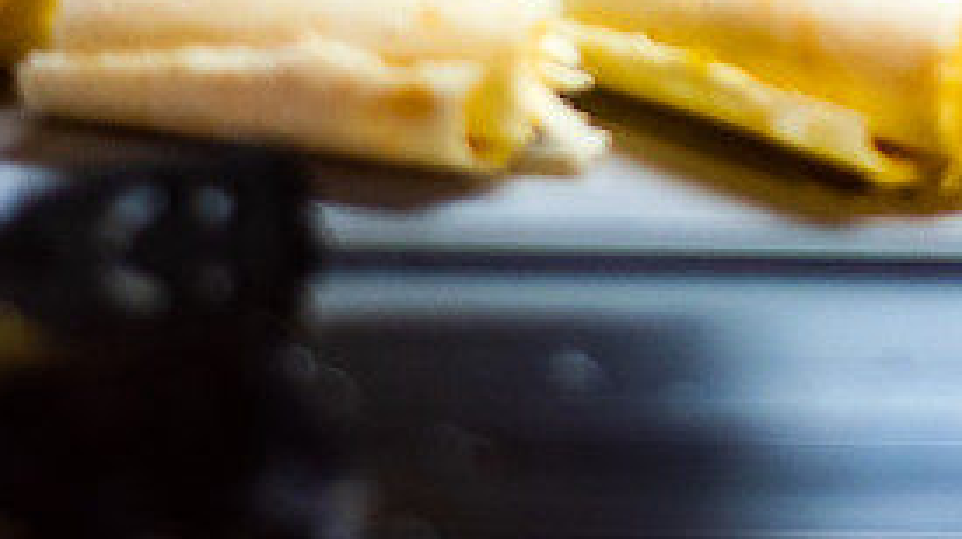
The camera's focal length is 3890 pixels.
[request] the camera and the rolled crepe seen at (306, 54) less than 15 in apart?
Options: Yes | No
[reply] No
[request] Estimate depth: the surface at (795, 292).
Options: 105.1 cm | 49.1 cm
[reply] 49.1 cm
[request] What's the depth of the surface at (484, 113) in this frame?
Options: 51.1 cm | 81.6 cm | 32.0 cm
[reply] 51.1 cm
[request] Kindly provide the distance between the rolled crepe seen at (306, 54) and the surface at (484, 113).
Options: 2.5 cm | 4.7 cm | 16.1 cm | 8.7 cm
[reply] 2.5 cm
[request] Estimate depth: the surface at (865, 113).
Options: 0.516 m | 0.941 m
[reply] 0.516 m
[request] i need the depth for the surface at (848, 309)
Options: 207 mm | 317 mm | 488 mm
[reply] 488 mm
